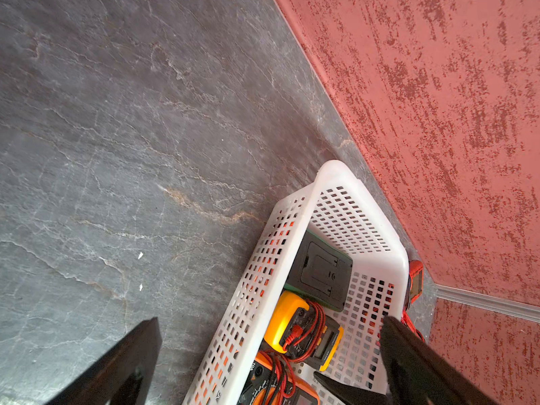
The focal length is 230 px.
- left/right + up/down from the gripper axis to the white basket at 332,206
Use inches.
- Go 3.4 in right and 2.3 in down.
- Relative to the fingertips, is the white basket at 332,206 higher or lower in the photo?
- In the photo, the white basket at 332,206 appears higher than the fingertips.
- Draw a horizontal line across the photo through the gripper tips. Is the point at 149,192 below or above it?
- In the photo, the point at 149,192 is above the gripper tips.
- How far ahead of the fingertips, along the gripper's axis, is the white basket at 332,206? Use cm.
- The white basket at 332,206 is 20.8 cm ahead.
